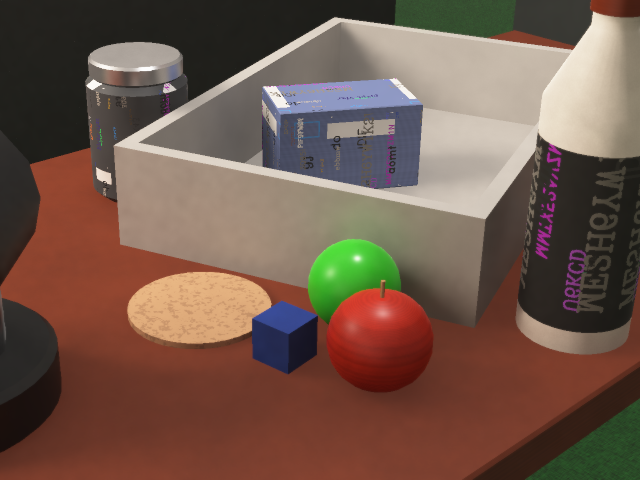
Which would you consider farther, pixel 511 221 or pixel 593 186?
pixel 511 221

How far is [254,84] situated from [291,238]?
225mm

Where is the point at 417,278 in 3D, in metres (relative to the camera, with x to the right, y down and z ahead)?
(0.061, 0.024, 0.672)

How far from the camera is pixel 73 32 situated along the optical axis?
1113 millimetres

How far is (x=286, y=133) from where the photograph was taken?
0.81 m

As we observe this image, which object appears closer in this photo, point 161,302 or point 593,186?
point 593,186

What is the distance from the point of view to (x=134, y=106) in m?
0.78

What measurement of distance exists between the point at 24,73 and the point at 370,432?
2.197 ft

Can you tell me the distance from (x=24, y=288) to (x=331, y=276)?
0.21 metres

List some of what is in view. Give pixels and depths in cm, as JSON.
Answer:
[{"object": "coaster", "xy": [197, 310], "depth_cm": 67.3}, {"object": "block", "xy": [284, 337], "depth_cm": 60.9}]

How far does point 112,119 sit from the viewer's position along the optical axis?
78.7 cm

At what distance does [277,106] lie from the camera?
2.677 feet

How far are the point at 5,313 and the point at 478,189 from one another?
1.319 feet

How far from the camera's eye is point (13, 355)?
0.57 metres

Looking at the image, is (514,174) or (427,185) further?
(427,185)

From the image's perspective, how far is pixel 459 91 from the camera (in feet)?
3.30

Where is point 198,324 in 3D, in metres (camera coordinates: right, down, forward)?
(-0.074, 0.052, 0.658)

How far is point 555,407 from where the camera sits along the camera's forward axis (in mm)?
595
